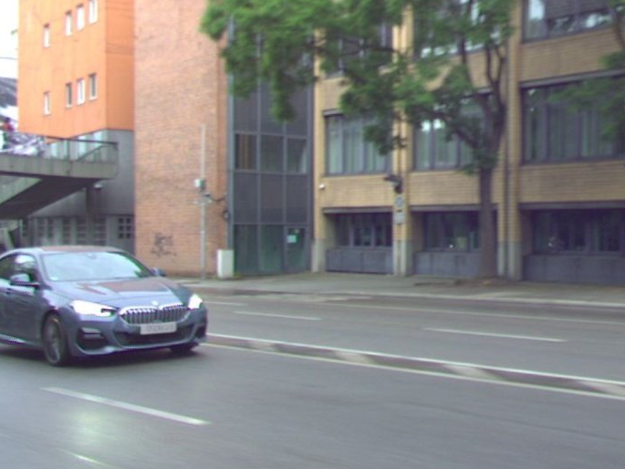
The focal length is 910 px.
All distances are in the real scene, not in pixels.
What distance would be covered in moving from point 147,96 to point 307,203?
8980 millimetres

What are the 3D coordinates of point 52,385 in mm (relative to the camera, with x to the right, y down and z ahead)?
(-3197, 1867, 12558)

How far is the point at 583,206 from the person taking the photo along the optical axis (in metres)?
29.4

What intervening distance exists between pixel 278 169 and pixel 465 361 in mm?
33659

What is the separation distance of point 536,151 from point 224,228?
45.8ft

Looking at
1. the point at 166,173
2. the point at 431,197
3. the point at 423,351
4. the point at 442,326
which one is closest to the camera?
the point at 423,351

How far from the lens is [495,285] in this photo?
26315 mm

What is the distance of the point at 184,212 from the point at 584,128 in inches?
734

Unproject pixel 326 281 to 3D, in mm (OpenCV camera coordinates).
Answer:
(633, 1836, 37230)

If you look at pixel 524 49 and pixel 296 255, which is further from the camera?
pixel 296 255

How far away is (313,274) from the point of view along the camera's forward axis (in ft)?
137

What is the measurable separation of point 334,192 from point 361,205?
6.52ft

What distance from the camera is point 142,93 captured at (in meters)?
44.6

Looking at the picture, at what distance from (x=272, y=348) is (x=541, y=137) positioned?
69.6 feet

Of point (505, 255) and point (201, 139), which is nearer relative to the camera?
point (505, 255)

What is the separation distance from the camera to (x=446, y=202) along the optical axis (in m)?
34.9

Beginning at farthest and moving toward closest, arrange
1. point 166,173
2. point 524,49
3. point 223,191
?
point 166,173 > point 223,191 > point 524,49

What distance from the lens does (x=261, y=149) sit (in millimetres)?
43244

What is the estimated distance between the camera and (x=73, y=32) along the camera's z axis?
54447 mm

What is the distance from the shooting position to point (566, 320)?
1667cm

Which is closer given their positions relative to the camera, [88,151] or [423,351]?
[423,351]

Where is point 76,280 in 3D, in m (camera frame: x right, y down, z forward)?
(-3.18, 0.63, 13.68)

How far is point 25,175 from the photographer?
1726 inches
